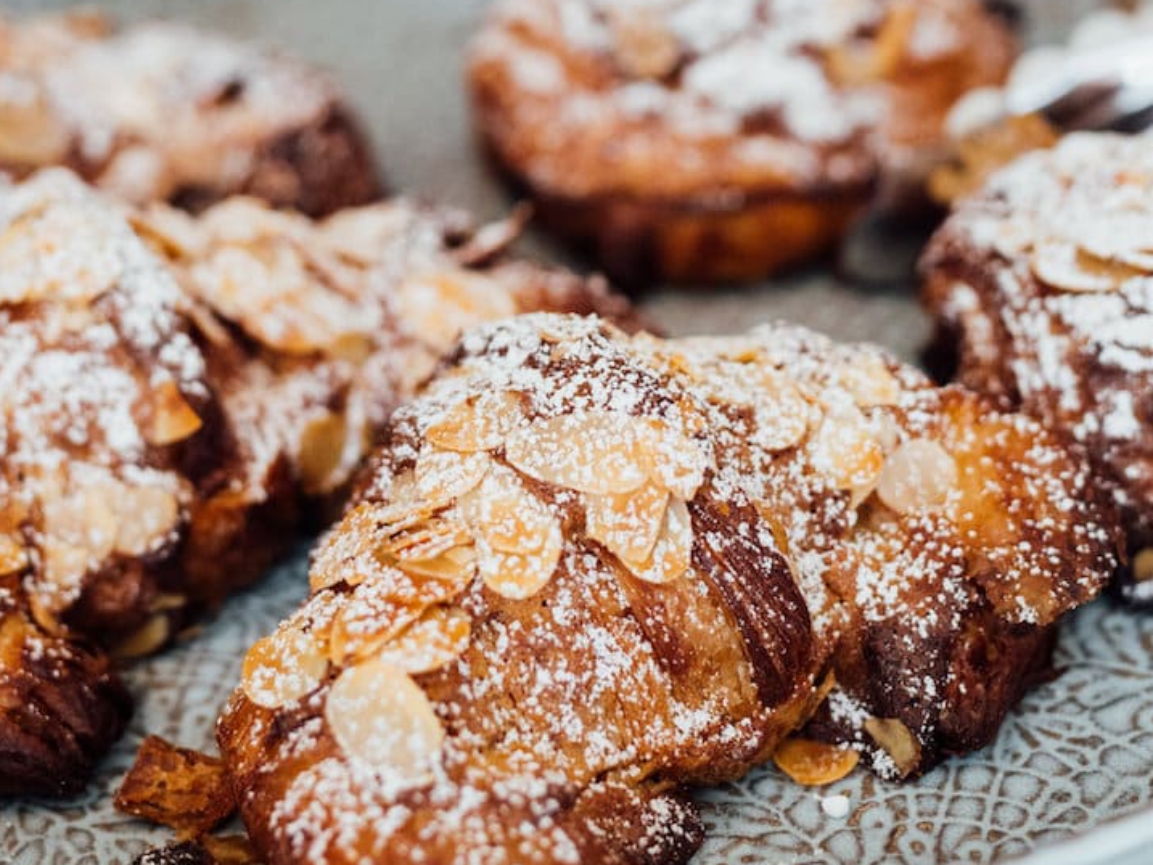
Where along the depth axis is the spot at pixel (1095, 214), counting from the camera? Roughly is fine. 56 cm.
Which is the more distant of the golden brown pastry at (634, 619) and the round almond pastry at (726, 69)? The round almond pastry.
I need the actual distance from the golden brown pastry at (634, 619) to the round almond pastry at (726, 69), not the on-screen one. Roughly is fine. 17 cm.
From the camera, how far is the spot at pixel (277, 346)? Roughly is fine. 56 cm.
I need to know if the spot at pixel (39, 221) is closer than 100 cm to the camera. Yes.
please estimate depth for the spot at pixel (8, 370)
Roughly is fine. 54 cm.
